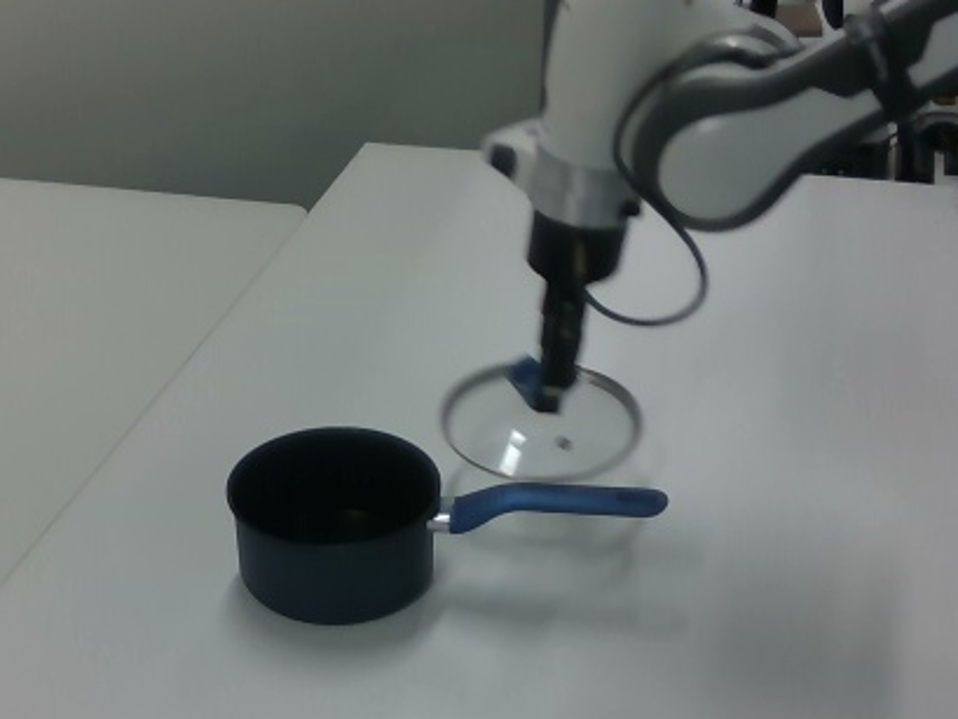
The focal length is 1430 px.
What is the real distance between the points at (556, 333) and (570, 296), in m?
0.033
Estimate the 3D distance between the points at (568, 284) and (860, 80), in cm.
28.2
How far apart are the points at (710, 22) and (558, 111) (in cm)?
11.5
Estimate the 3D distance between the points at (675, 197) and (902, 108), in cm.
14.0
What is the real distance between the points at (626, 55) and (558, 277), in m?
0.183
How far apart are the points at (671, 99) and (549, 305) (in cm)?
23.6
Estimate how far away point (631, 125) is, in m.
0.999
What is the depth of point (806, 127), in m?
0.875
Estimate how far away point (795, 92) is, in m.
0.866
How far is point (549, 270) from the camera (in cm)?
109.2
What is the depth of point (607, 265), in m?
1.086
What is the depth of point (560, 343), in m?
1.094
